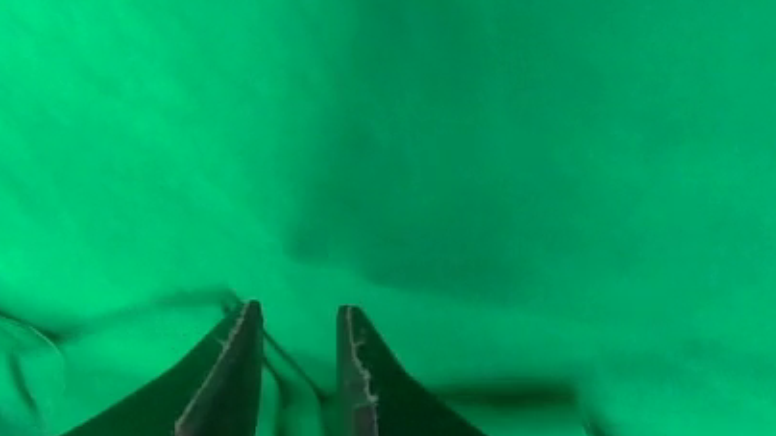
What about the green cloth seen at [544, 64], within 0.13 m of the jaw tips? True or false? true
